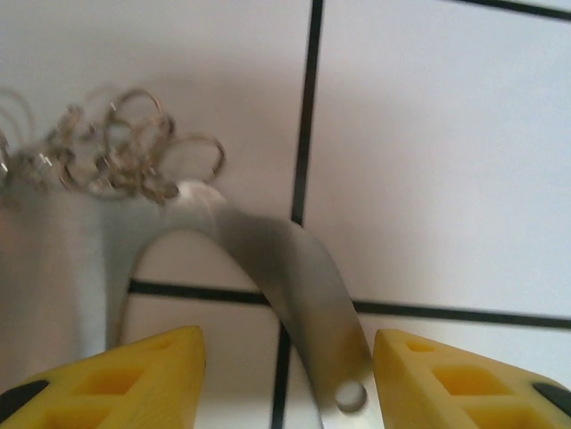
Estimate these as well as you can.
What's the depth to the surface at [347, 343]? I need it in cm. 9.9
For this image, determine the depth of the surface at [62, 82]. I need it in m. 0.097
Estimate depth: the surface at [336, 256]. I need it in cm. 10.1
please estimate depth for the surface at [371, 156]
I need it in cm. 10.5
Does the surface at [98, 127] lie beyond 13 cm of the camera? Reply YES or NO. NO
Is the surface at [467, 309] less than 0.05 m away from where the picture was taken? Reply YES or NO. NO
